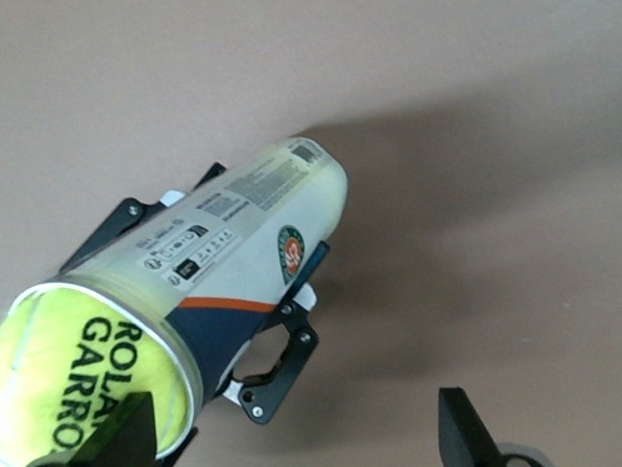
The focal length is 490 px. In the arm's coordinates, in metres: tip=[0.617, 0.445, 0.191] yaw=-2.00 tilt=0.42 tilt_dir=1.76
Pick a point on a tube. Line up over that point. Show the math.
Tube: at (239, 252)
Going straight down, the gripper lands at: (403, 219)
Offset right in the image: about -0.032 m
Offset up in the image: about 0.039 m (measured in the arm's xy plane; from this camera angle, the point appears below the landing spot)
Image right, in the arm's axes = (cos(yaw), sin(yaw)) = (cos(-2.00), sin(-2.00)) = (-0.416, -0.909)
Image up, in the arm's axes = (-sin(yaw), cos(yaw)) = (0.909, -0.416)
Move = offset right * image right + offset up * image up = -0.032 * (-0.416, -0.909) + 0.039 * (0.909, -0.416) = (0.049, 0.013) m
Target = tip + move = (0.617, 0.445) + (0.049, 0.013) = (0.666, 0.458) m
Length of the move = sqrt(0.049^2 + 0.013^2) = 0.051 m
Lined up before moving (within 0.02 m)? 0.051 >= 0.02, so no
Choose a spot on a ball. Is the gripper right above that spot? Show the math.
Ball: at (63, 376)
Going straight down, the gripper lands at: (403, 219)
Offset right in the image: about -0.051 m
Offset up in the image: about 0.027 m (measured in the arm's xy plane; from this camera angle, the point appears below the landing spot)
Image right, in the arm's axes = (cos(yaw), sin(yaw)) = (cos(-2.00), sin(-2.00)) = (-0.416, -0.909)
Image up, in the arm's axes = (-sin(yaw), cos(yaw)) = (0.909, -0.416)
Move = offset right * image right + offset up * image up = -0.051 * (-0.416, -0.909) + 0.027 * (0.909, -0.416) = (0.046, 0.035) m
Target = tip + move = (0.617, 0.445) + (0.046, 0.035) = (0.663, 0.480) m
Length of the move = sqrt(0.046^2 + 0.035^2) = 0.058 m
Lined up (within 0.02 m)? 0.058 >= 0.02, so no
